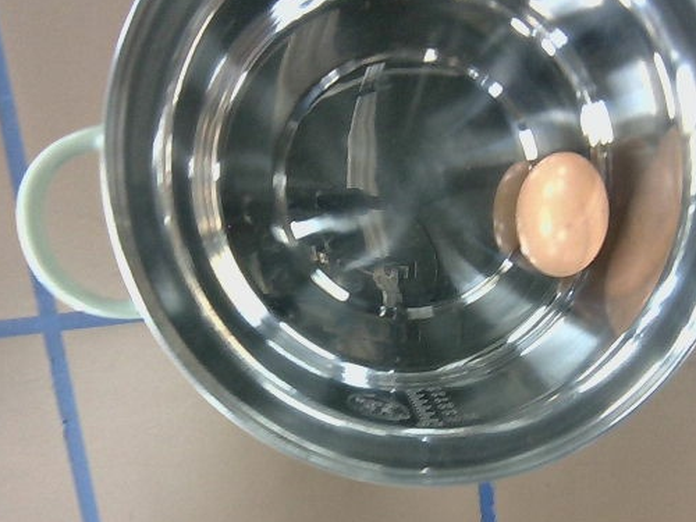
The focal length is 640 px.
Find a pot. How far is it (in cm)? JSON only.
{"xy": [308, 148], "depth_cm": 31.0}
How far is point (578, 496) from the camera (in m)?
0.40
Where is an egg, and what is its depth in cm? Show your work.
Location: (561, 201)
Edge pixels: (562, 152), (562, 277)
Size in pixels = 277 − 152 = 125 px
Physical size ≈ 5.8 cm
Distance = focal length × physical size / size in pixels = 640 × 5.8 / 125 = 29.7 cm
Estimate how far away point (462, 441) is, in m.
0.27
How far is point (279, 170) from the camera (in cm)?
30.8
